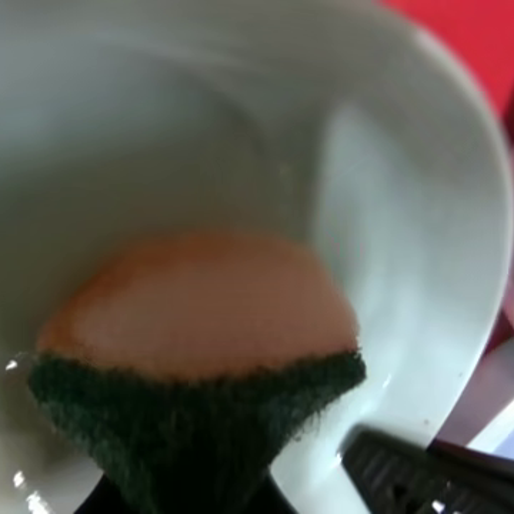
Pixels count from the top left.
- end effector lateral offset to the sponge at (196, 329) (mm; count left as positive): -2
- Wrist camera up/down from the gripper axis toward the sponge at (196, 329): up
